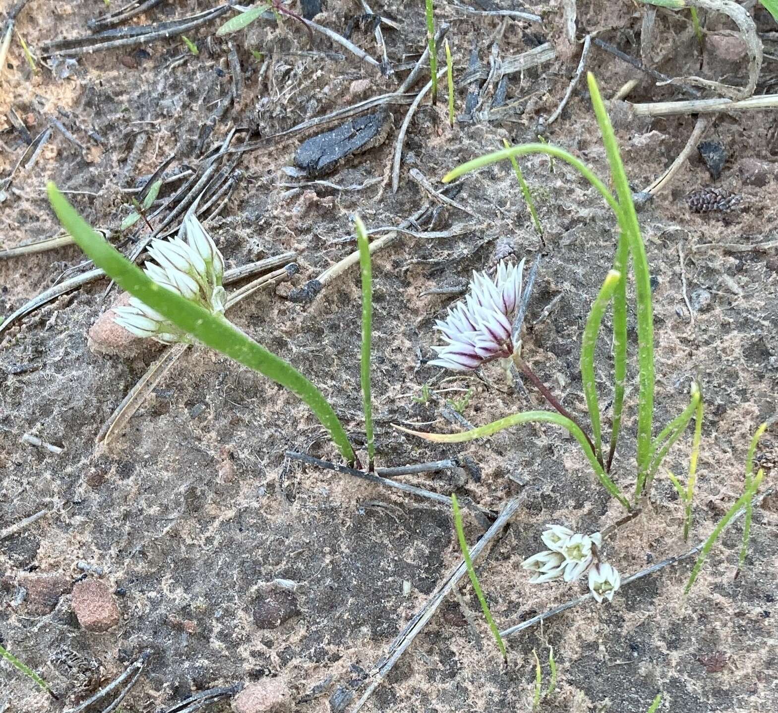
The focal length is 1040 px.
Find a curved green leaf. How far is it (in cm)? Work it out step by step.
Position in the image: (197, 319)
Endpoints: (47, 189), (353, 453)
Span in pixels = sqrt((353 - 47)^2 + (453 - 189)^2) = 404 px
Actual span: about 8.1 cm
Distance = focal length * actual span / span in pixels = 1040 * 8.1 / 404 = 20.9 cm
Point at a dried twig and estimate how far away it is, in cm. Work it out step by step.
Position in the image: (385, 482)
Endpoints: (285, 453), (496, 515)
Span in pixels = sqrt((496 - 285)^2 + (515 - 453)^2) = 220 px
Actual span: about 5.6 cm
Distance = focal length * actual span / span in pixels = 1040 * 5.6 / 220 = 26.5 cm
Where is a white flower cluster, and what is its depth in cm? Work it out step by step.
Position in the image: (180, 279)
Endpoints: (140, 335), (210, 237)
Span in pixels = sqrt((210 - 140)^2 + (335 - 237)^2) = 120 px
Actual span: about 3.0 cm
Distance = focal length * actual span / span in pixels = 1040 * 3.0 / 120 = 26.0 cm
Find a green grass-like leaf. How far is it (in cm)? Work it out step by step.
Position in the image: (639, 277)
Endpoints: (590, 72), (646, 469)
Span in pixels = sqrt((646 - 590)^2 + (469 - 72)^2) = 401 px
Actual span: about 8.7 cm
Distance = focal length * actual span / span in pixels = 1040 * 8.7 / 401 = 22.6 cm
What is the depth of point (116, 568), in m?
0.268
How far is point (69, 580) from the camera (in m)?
0.268
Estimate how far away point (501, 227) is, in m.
0.299
